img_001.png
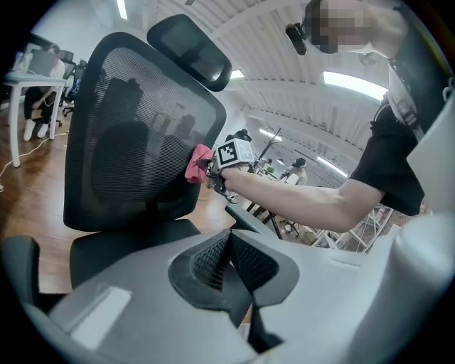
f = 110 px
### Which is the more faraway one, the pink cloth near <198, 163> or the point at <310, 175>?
It's the point at <310, 175>.

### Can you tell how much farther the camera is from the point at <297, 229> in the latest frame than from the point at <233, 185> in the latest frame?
Depth difference is 229.6 cm.

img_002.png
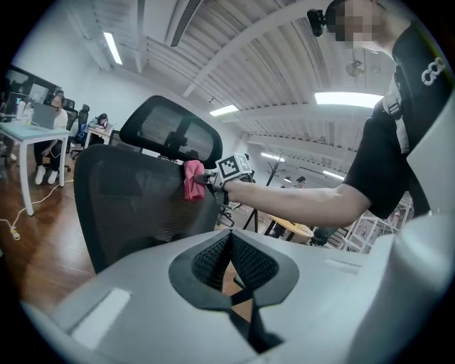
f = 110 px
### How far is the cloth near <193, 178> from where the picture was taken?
36.6 cm or so.

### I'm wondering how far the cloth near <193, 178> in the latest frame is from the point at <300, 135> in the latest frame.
Roughly 350.3 cm.

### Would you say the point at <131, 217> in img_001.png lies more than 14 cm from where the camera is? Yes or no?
yes

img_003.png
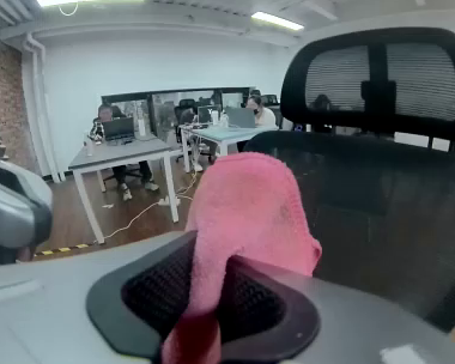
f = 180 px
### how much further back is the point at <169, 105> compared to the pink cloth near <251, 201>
The gap is 314.3 cm.

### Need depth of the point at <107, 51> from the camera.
Maybe 216.5 cm.

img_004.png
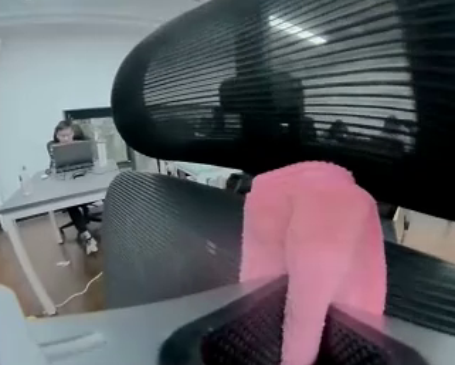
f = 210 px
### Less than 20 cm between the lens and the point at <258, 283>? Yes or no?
yes

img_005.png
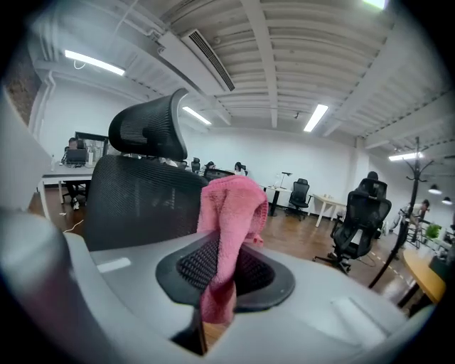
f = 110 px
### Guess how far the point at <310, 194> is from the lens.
It's 280.7 cm away.

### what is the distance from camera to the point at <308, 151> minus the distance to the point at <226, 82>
119.1 cm farther.

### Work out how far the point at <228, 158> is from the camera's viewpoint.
It's about 384.7 cm away.

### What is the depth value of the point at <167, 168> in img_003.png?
The camera is 143.2 cm from the point at <167, 168> in img_003.png.

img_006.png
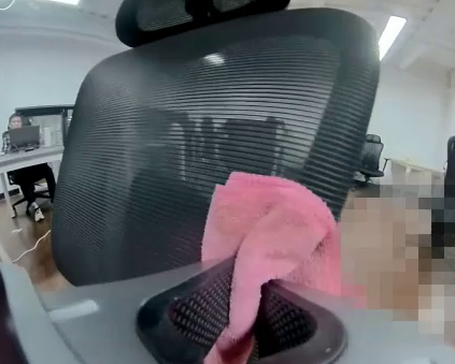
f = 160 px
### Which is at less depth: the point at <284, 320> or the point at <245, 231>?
It's the point at <284, 320>.

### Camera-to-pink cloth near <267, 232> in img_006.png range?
I'd estimate 9.7 cm.

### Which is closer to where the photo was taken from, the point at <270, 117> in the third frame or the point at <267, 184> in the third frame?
The closer one is the point at <267, 184> in the third frame.

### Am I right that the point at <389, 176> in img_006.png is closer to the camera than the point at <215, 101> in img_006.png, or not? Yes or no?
no

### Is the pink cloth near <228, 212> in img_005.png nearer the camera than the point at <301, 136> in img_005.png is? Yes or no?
yes

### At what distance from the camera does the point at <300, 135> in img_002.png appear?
Approximately 272.2 cm.

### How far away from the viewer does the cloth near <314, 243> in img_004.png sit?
Around 8.8 cm.

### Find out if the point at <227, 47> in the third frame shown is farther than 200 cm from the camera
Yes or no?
yes

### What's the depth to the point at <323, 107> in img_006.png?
Roughly 10.7 cm.

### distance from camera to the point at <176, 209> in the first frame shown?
It's roughly 39.7 cm from the lens.

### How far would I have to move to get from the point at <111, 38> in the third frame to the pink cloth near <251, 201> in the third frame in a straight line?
Estimated: 371.5 cm.

